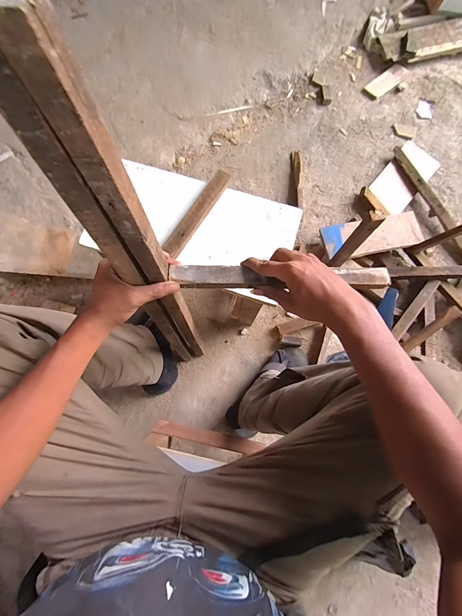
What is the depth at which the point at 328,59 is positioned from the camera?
3.355ft

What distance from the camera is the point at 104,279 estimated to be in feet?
1.18

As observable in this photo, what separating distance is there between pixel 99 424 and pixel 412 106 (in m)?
1.34

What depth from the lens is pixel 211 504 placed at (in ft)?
1.23

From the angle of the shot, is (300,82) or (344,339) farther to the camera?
(300,82)

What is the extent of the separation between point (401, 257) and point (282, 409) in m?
0.66

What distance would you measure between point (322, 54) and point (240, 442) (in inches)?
52.01

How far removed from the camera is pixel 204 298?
833 millimetres

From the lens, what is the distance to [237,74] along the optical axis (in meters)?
0.96

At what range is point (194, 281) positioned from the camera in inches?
15.25

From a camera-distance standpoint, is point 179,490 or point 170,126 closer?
point 179,490

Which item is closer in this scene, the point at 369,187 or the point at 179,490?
the point at 179,490

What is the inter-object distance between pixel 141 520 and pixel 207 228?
0.51 metres

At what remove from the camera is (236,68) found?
0.97 meters

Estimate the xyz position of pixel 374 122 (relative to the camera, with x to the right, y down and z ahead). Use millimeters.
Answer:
(499, -648, 986)

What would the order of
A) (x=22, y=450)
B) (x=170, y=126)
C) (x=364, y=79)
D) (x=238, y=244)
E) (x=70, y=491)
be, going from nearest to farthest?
(x=22, y=450) → (x=70, y=491) → (x=238, y=244) → (x=170, y=126) → (x=364, y=79)

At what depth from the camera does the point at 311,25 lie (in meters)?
1.03

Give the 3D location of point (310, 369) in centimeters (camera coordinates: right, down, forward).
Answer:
(16.0, 12.4, 57.1)

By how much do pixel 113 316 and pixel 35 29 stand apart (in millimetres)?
275

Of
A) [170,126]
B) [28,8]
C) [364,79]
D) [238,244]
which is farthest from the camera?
[364,79]

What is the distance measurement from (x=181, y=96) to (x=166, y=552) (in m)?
1.18

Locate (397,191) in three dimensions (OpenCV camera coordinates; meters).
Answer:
(0.541, -0.379, 0.921)

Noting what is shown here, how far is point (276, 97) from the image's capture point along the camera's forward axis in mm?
992
